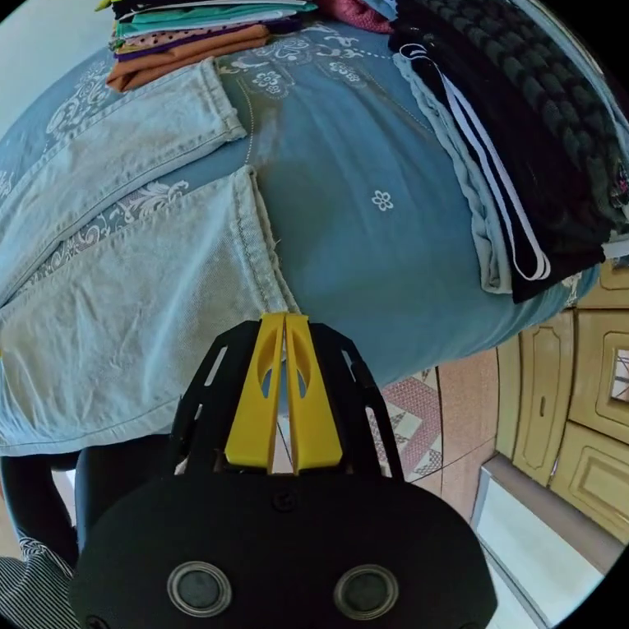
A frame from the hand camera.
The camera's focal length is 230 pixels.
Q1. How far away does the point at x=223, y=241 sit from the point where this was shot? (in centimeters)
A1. Around 29.9 centimeters.

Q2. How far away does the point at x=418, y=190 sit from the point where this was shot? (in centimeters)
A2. Around 32.9 centimeters.

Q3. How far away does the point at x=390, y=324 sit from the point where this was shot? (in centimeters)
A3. Around 32.0 centimeters.

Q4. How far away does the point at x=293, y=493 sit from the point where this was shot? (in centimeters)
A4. Around 4.6 centimeters.

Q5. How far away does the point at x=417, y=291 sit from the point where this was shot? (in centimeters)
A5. Around 32.4 centimeters.

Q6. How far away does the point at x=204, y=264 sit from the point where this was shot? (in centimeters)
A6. Around 29.6 centimeters.

